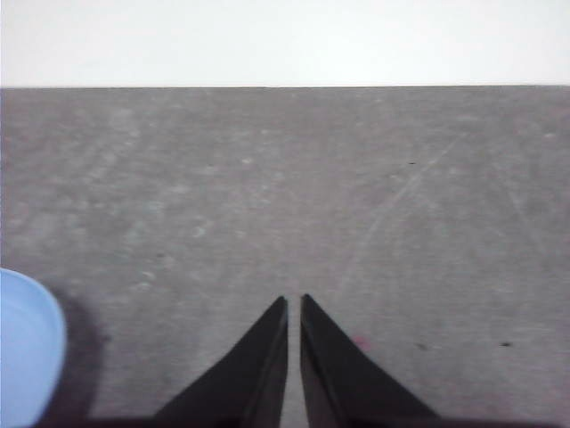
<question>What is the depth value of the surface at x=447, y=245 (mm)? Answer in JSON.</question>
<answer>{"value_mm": 329}</answer>
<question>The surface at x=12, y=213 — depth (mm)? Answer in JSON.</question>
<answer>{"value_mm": 369}</answer>
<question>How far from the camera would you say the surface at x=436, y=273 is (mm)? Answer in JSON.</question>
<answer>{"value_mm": 301}</answer>
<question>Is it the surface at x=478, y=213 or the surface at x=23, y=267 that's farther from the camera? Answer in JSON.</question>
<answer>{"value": "surface at x=478, y=213"}</answer>
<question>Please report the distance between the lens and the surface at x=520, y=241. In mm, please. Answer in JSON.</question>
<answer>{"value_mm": 333}</answer>
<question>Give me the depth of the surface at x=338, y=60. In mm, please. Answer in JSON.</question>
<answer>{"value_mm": 643}</answer>
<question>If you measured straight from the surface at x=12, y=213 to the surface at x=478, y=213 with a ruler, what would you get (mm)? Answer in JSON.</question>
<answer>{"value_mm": 426}</answer>
